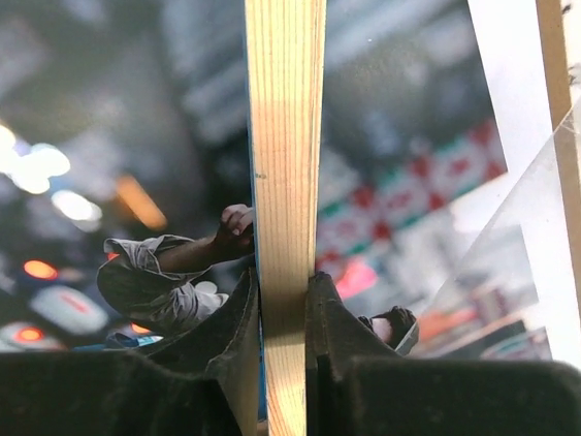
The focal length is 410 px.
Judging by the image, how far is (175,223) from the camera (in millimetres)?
132

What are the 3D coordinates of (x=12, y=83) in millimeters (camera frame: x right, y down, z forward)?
(-69, -33, 103)

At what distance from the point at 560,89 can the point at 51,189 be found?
15.8 cm

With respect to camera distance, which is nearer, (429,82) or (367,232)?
(429,82)

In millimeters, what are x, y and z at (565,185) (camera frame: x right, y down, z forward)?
(102, -12, 145)

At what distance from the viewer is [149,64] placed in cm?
10.4

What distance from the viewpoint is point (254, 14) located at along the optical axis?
8.7 centimetres

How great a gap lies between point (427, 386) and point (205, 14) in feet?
0.32

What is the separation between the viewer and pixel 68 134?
11.2cm

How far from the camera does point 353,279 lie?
15.7 cm

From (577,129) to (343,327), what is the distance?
11.2 cm

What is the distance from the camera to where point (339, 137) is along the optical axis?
0.12 metres

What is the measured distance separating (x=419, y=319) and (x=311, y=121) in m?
0.12

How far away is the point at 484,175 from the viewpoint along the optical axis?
137mm

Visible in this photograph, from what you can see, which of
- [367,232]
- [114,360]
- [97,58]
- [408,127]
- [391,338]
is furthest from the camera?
[391,338]

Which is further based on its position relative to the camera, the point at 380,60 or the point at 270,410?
the point at 270,410

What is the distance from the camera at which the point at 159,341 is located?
0.16 metres

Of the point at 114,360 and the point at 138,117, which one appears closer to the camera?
the point at 114,360

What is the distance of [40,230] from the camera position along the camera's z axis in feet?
0.42

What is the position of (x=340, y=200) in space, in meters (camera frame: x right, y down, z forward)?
(0.017, -0.006, 0.135)

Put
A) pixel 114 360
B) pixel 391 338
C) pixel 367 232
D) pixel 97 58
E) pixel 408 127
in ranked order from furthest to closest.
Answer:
1. pixel 391 338
2. pixel 367 232
3. pixel 408 127
4. pixel 97 58
5. pixel 114 360

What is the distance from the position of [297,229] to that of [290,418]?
0.09 metres
